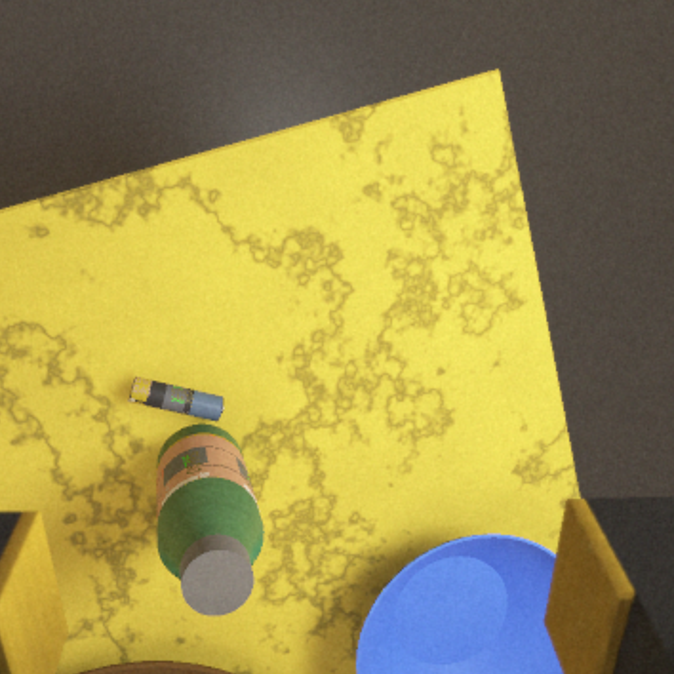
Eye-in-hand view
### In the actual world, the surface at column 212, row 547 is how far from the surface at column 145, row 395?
about 11 centimeters

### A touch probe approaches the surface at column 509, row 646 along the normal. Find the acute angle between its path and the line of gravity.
about 43 degrees

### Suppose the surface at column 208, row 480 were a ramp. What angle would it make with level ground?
about 89 degrees

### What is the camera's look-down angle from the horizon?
about 71 degrees

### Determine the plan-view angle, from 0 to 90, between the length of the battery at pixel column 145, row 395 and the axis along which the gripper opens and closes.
about 18 degrees

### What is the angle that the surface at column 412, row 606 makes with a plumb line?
about 90 degrees

